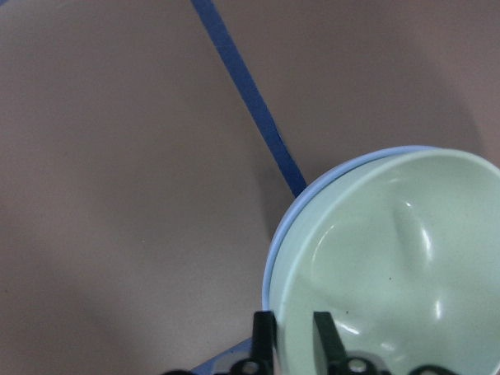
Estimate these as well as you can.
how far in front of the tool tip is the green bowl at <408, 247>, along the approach About 5.9 cm along the axis.
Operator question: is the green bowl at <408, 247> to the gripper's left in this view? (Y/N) N.
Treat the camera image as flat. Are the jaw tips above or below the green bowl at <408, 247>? In the camera image, the jaw tips are below the green bowl at <408, 247>.
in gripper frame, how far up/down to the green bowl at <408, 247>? It's 2.3 cm up in the gripper's frame.
